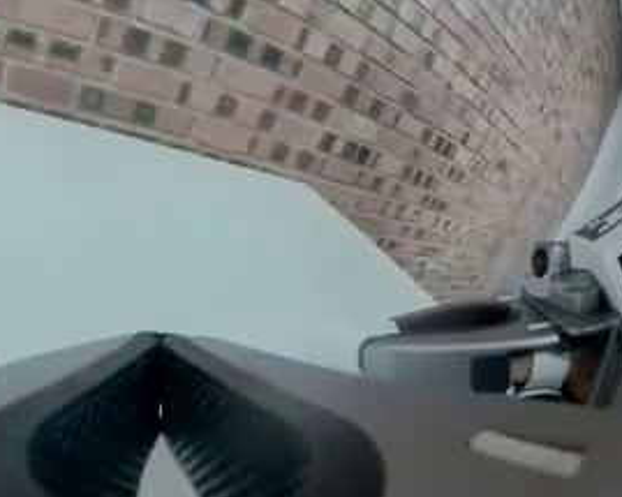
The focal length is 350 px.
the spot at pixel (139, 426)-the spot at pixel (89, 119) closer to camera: the spot at pixel (139, 426)
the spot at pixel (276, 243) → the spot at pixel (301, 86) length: 386 mm
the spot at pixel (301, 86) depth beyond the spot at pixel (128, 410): 609 mm
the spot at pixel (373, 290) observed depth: 531 mm
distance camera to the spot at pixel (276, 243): 488 mm
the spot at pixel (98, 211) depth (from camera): 310 mm
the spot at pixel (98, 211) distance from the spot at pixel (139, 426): 288 mm
